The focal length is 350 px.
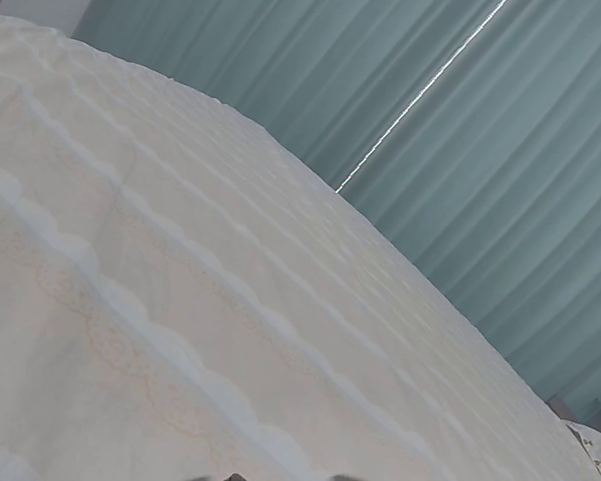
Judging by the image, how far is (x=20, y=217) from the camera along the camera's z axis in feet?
0.405

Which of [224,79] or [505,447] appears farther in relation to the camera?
[224,79]

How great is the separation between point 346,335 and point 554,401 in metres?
1.696

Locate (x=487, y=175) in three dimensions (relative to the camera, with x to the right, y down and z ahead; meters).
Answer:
(0.716, -0.264, 1.306)

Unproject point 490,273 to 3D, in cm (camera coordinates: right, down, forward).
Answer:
(76.5, 11.3, 134.6)

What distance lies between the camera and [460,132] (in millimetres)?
1308

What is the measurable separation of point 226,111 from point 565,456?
1.152 meters

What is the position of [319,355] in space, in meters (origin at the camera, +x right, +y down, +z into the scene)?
(0.012, 0.068, 0.206)

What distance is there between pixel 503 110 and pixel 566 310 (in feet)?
2.784

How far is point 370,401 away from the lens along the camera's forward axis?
204mm

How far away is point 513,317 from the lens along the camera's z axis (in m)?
1.350

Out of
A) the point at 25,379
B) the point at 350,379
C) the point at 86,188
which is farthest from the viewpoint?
the point at 350,379

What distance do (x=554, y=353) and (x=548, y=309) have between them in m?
0.220

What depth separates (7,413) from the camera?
0.214ft

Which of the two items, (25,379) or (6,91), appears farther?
(6,91)

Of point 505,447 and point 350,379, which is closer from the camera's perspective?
point 350,379

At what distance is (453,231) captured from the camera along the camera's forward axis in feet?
4.455

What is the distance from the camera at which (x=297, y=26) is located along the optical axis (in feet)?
4.575

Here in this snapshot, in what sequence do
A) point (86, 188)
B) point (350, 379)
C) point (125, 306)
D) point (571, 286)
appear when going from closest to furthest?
point (125, 306)
point (86, 188)
point (350, 379)
point (571, 286)

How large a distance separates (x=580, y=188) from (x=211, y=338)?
159.0cm

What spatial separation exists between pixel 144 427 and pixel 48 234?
0.301ft

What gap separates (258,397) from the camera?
0.140 metres

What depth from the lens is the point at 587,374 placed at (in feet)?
4.354
